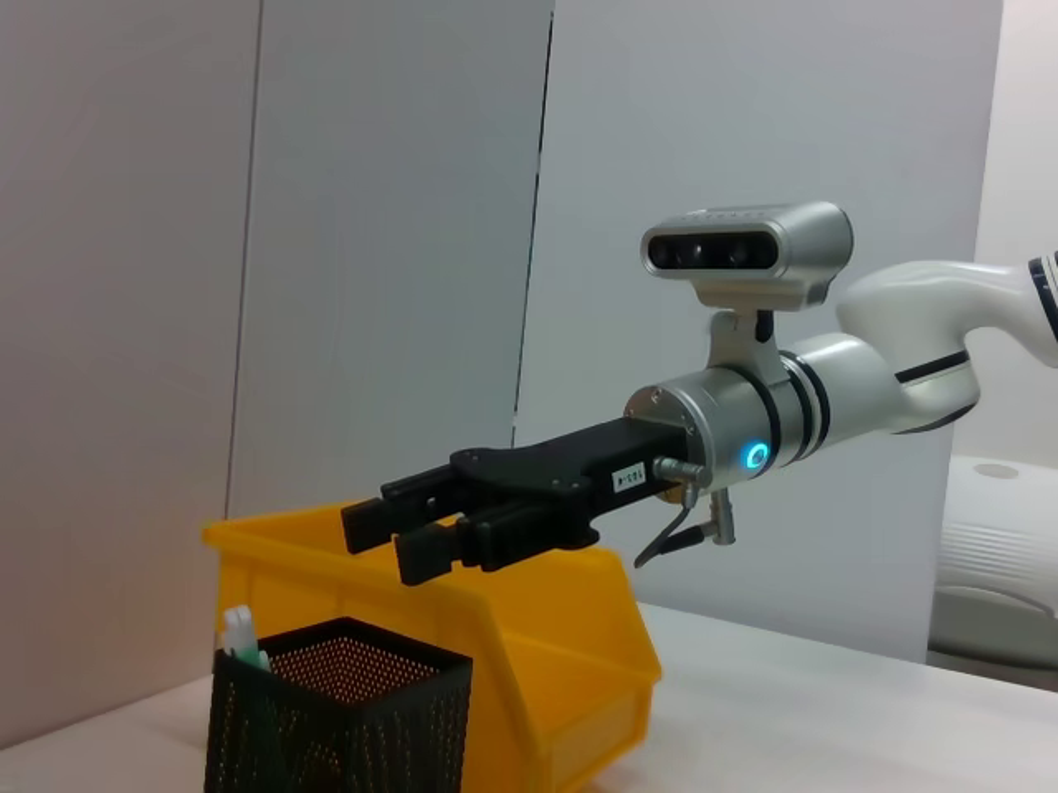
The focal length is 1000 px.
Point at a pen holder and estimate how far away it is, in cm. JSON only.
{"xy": [357, 709], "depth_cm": 34.5}
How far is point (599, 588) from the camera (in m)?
0.56
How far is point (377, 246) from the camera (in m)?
0.77
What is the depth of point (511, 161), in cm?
94.0
